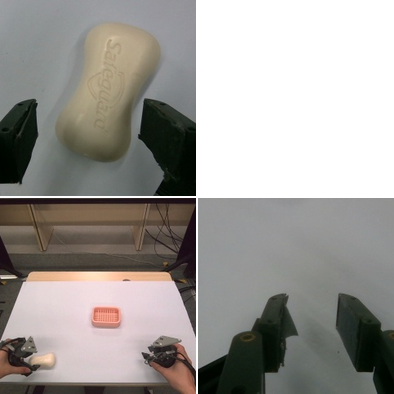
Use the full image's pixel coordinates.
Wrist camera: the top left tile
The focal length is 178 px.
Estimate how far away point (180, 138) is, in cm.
6.9
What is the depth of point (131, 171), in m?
0.147
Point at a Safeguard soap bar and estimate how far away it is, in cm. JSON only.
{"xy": [108, 91], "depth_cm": 11.9}
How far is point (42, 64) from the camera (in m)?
0.166
